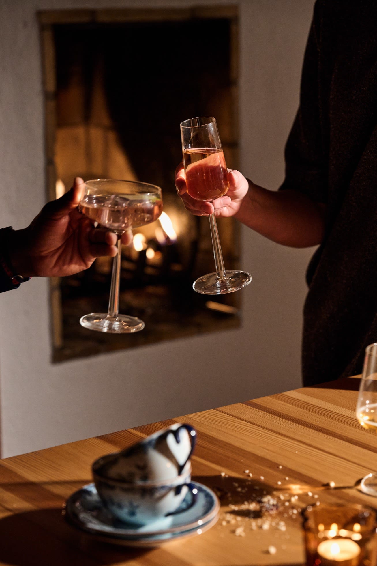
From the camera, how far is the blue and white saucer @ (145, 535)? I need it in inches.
41.7 in
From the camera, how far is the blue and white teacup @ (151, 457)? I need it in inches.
41.8 in
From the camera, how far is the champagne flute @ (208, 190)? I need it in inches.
57.8 in
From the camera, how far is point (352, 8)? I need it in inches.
64.8 in
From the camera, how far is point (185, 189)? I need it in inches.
59.0 in
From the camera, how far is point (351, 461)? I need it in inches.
48.5 in
